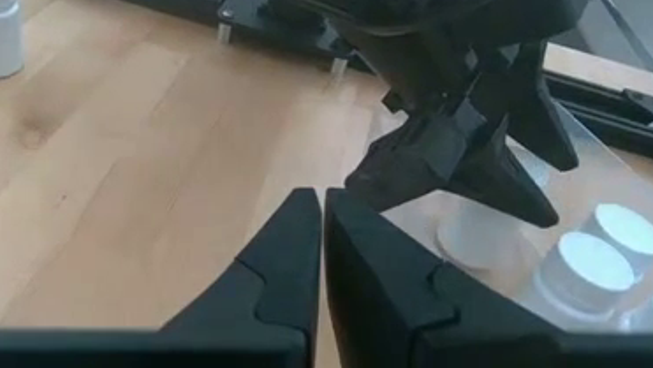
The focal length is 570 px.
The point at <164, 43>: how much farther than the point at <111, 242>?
The depth of the point at <164, 43> exceeds that of the point at <111, 242> by 16.1 centimeters.
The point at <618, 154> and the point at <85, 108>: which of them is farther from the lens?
Of the two, the point at <618, 154> and the point at <85, 108>, the farther is the point at <618, 154>.
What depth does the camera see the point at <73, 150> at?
Seen from the camera, the point at <73, 150> lies at a depth of 35.2 centimeters.
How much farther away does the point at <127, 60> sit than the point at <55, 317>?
The front-to-back separation from the point at <55, 317> back to the point at <127, 60> is 16.8 centimeters.
